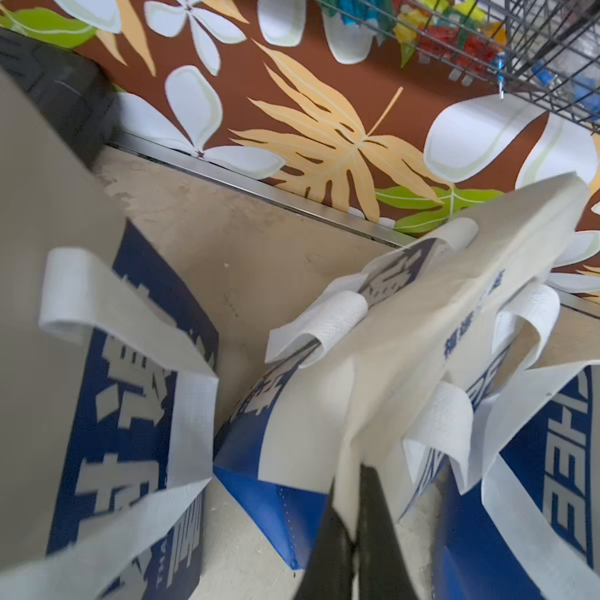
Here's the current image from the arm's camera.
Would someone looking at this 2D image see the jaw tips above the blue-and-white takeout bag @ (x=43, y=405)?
No.
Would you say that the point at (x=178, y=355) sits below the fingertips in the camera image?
No.
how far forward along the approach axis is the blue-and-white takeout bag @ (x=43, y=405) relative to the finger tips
About 2 centimetres.
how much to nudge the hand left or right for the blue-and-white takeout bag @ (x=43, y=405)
10 centimetres left.
